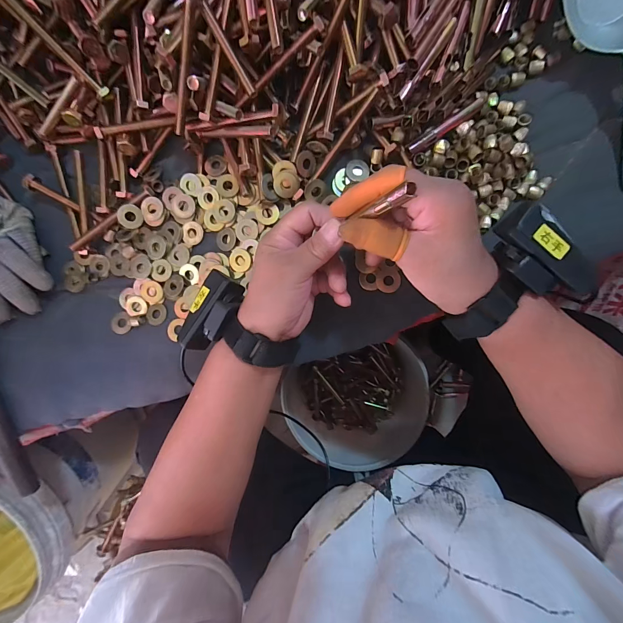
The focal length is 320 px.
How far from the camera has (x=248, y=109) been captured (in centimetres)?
30.4

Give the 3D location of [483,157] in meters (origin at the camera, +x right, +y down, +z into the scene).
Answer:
(0.167, -0.149, 0.307)

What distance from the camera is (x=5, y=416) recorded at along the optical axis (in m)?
0.348

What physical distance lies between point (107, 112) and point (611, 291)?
2.060 ft

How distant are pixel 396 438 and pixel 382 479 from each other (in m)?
0.315

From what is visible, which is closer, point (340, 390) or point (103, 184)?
point (103, 184)

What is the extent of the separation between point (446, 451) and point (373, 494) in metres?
0.272

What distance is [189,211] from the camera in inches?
13.27

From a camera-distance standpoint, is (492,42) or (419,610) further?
(492,42)

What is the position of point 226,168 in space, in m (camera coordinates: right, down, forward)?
(-0.091, -0.153, 0.339)

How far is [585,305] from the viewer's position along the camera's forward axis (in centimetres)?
43.5

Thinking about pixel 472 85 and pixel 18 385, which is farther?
pixel 18 385

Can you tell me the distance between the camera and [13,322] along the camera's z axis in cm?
34.2

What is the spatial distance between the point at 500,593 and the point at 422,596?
0.047m

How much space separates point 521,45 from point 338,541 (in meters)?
0.492

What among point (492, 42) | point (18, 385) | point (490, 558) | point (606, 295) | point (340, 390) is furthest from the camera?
point (340, 390)

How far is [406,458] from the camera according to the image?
1.787ft

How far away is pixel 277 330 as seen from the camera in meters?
0.252

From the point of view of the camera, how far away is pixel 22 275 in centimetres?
33.0

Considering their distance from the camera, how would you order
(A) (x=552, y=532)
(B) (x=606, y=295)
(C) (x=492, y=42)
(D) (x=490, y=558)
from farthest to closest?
(B) (x=606, y=295) → (C) (x=492, y=42) → (A) (x=552, y=532) → (D) (x=490, y=558)

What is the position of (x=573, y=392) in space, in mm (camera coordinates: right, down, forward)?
(198, 61, 239)

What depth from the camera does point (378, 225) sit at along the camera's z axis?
215 millimetres

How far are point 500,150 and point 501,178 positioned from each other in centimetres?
2.6
